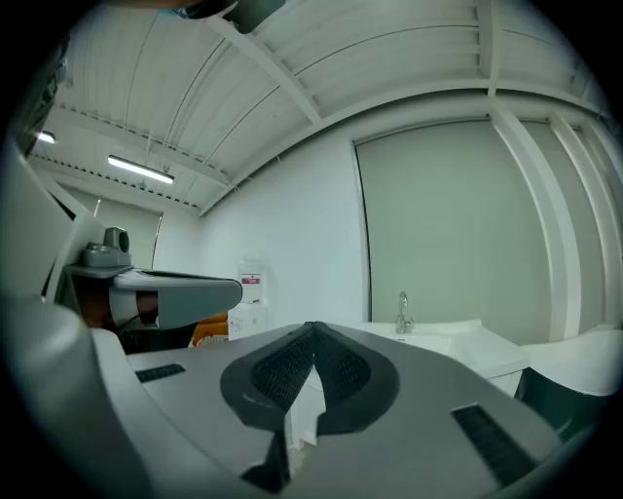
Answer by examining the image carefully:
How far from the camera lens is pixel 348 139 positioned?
1.145 m

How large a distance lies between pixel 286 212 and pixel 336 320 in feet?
3.477

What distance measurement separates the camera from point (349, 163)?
1110 mm

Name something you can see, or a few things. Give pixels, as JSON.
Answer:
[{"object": "faucet", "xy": [402, 311]}]

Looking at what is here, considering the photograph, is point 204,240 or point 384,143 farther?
point 204,240

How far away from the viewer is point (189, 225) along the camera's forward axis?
2735 millimetres

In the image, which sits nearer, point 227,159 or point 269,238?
point 269,238

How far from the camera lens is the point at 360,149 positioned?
1.249 metres

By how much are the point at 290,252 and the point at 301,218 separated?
324mm

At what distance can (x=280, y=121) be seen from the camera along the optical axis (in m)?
1.353

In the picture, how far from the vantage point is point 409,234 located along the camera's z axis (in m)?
0.969

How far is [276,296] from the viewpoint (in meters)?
1.353

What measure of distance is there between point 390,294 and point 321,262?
1.892ft

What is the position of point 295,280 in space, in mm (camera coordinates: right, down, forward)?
(-154, 262, 1257)

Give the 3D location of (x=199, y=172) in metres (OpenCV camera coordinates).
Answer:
(-1.735, -1.172, 1.755)

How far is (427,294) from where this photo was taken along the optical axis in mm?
849

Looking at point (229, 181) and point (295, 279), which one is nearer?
point (295, 279)

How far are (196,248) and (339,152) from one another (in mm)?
3425
